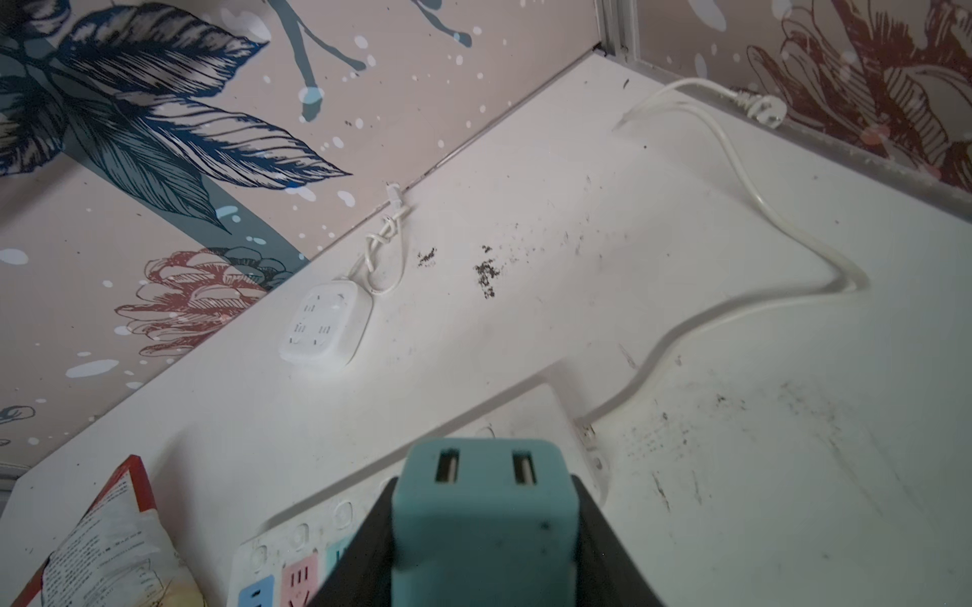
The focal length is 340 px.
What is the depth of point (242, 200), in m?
0.47
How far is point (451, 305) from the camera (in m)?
0.36
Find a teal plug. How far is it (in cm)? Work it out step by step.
Location: (484, 500)
Edges: (392, 522), (578, 522)
Span in pixels = 578 - 392 = 186 px
Physical span ~ 3.9 cm
Distance = focal length * physical span / span in pixels = 340 * 3.9 / 186 = 7.1 cm
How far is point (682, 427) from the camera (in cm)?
22.8
